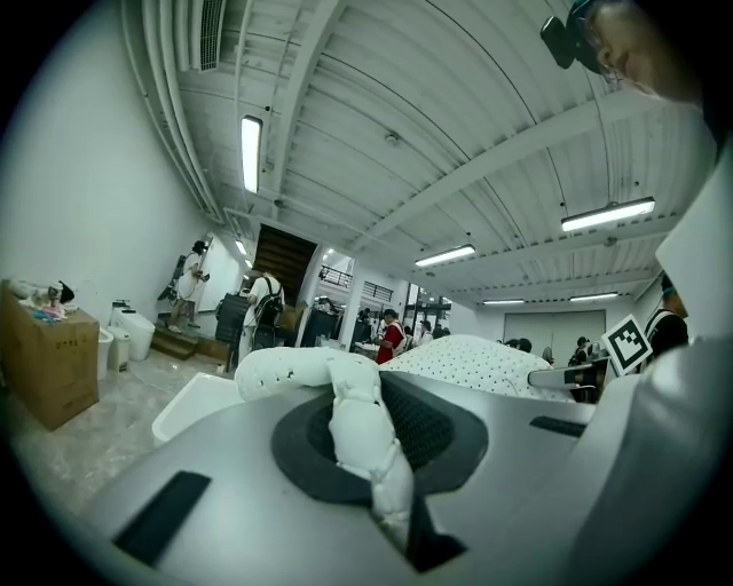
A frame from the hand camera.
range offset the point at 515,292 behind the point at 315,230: 0.61 meters
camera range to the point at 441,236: 2.71 meters
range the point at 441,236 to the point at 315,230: 2.37 meters
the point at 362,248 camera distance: 3.83 meters
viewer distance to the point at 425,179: 1.72 meters
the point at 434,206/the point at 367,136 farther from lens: the point at 434,206
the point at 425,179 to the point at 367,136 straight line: 0.79 meters
